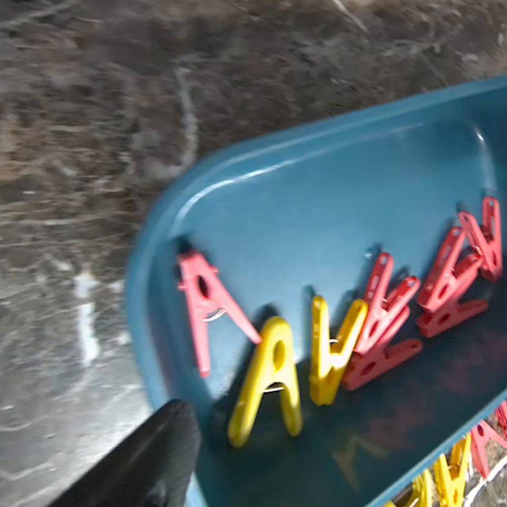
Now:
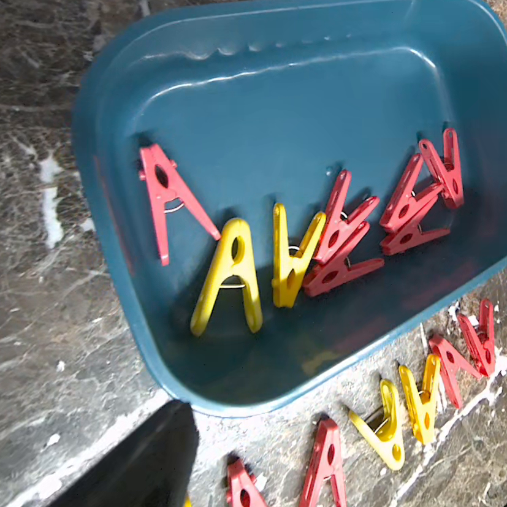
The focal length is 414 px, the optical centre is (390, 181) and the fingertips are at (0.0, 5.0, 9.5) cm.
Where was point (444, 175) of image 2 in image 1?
[484, 248]
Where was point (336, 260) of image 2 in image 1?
[376, 351]
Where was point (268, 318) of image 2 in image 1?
[306, 417]
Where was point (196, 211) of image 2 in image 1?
[235, 315]
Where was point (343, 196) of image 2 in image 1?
[385, 283]
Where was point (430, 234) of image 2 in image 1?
[468, 310]
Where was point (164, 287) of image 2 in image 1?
[203, 396]
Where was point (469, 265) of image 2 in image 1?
out of view
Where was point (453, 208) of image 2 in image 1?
[492, 280]
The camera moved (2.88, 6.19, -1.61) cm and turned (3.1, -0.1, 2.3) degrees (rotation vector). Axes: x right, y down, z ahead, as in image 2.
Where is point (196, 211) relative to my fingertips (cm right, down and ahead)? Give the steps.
Same point in image 1: (235, 315)
Lens distortion: small
With the camera's turn undone = (235, 315) rotated by (-3.1, 0.1, -2.3) degrees = (239, 346)
Shift in y = 346 - 211 = 135 px
Pixels from centre = 346 - 181 = 165 px
Depth = (focal length · move down - pixels from centre · move ahead) / shift = (414 · 6.19 - 165 · (-1.61)) / 135 = (2562.66 - (-265.65)) / 135 = 2828.31 / 135 = 21.0 cm
Right of the camera = (x - centre x) · depth / focal length = (196 - 390) · 21.0 / 414 = -9.8 cm
Down from the camera = (y - centre y) · depth / focal length = (211 - 181) · 21.0 / 414 = 1.5 cm
Offset = (right, down, depth) - fingertips = (-9.8, 1.5, 21.0) - (0.0, 5.0, 9.5) = (-9.8, -3.5, 11.5) cm
Would the fingertips close on that exact spot? no
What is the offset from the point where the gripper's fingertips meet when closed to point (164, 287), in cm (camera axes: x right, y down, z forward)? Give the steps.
Same point in image 1: (203, 396)
Lens distortion: small
With the camera's turn undone = (203, 396) rotated by (-3.1, 0.1, -2.3) degrees = (208, 433)
Shift in y = 433 - 287 = 146 px
Pixels from centre = 433 - 181 = 252 px
Depth = (focal length · move down - pixels from centre · move ahead) / shift = (414 · 6.19 - 252 · (-1.61)) / 146 = (2562.66 - (-405.72)) / 146 = 2968.38 / 146 = 20.3 cm
Right of the camera ≈ -11.1 cm
Down from the camera ≈ 4.9 cm
Offset = (right, down, depth) - fingertips = (-11.1, 4.9, 20.3) - (0.0, 5.0, 9.5) = (-11.1, -0.1, 10.8) cm
Would the fingertips close on that exact spot? no
